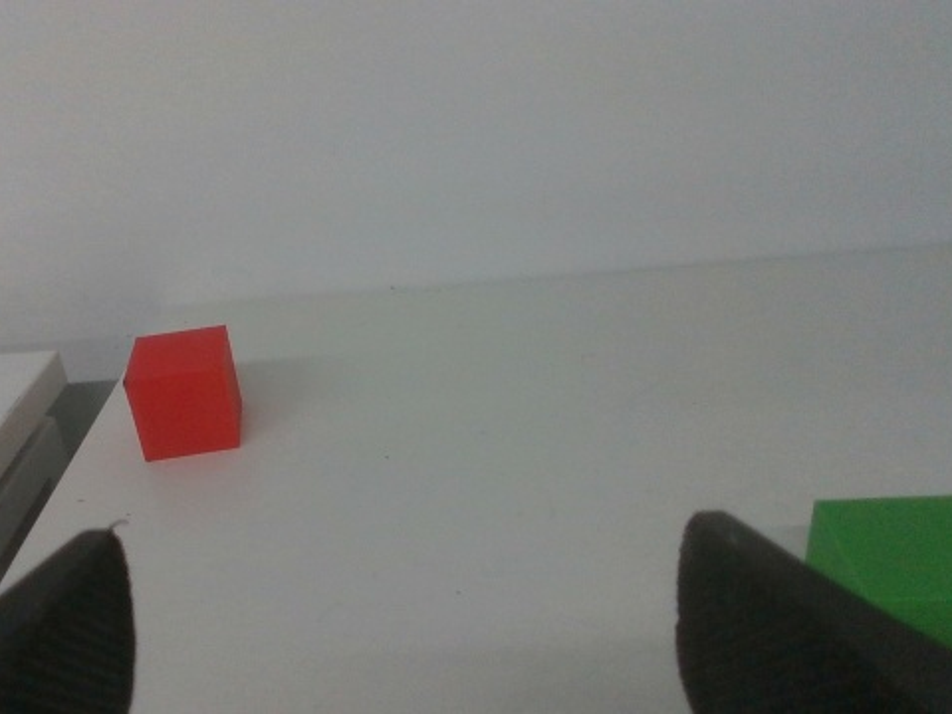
Question: Camera-wise, the white slab @ x=399, y=562 or the red cube, which is closer?
Answer: The white slab.

Question: What's the red cube's width, in cm? No need to be exact.
Answer: 6 cm.

